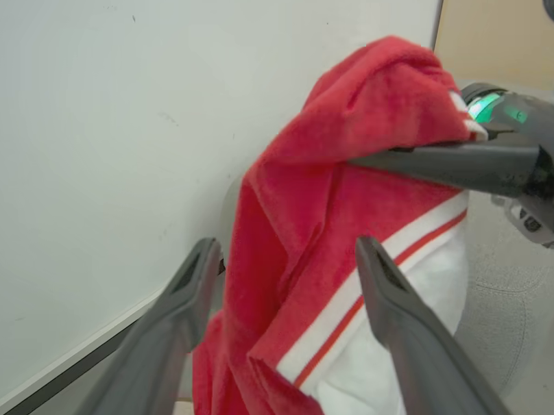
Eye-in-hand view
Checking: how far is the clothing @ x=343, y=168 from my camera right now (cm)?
13.9 centimetres
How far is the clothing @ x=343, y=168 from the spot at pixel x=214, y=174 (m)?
0.654 metres
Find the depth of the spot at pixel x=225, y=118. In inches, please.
29.3 inches
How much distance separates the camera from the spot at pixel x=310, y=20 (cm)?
85.2 centimetres
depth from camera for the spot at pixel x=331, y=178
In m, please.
0.138 metres
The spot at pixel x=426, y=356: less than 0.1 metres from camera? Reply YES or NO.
YES
